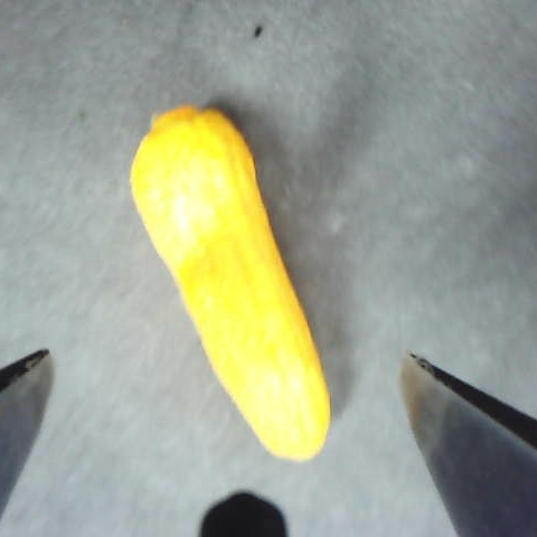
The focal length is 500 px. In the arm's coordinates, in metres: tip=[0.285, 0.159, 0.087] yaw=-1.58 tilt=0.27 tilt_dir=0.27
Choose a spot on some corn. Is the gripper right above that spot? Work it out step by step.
Corn: at (228, 291)
Where the gripper would land: (244, 328)
Offset right in the picture ≈ -0.006 m
Offset up in the picture ≈ 0.013 m
Picture right, in the arm's axes = (cos(yaw), sin(yaw)) = (cos(-1.58), sin(-1.58)) = (-0.009, -1.000)
Picture up, in the arm's axes = (-sin(yaw), cos(yaw)) = (1.000, -0.009)
Move = offset right * picture right + offset up * picture up = -0.006 * (-0.009, -1.000) + 0.013 * (1.000, -0.009) = (0.013, 0.006) m
Target = tip + move = (0.285, 0.159) + (0.013, 0.006) = (0.298, 0.165) m
Distance to move = sqrt(0.013^2 + 0.006^2) = 0.014 m
Lined up (within 0.02 m)? 0.014 < 0.02, so yes
